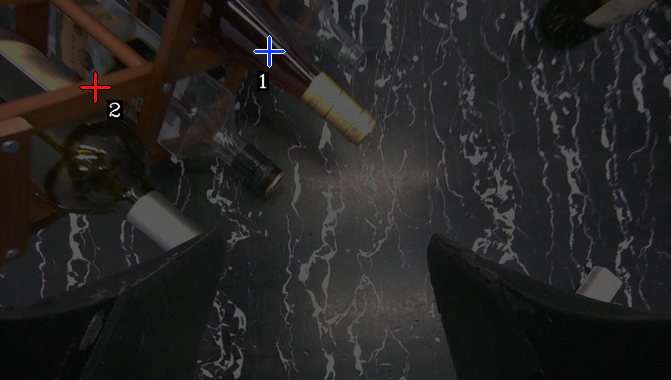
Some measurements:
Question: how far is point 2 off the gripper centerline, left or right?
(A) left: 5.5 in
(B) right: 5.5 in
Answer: (A)

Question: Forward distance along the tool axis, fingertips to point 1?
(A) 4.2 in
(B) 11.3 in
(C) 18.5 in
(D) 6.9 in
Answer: (D)

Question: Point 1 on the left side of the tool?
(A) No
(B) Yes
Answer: (B)

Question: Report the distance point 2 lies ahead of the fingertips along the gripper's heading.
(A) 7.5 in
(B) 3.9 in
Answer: (B)

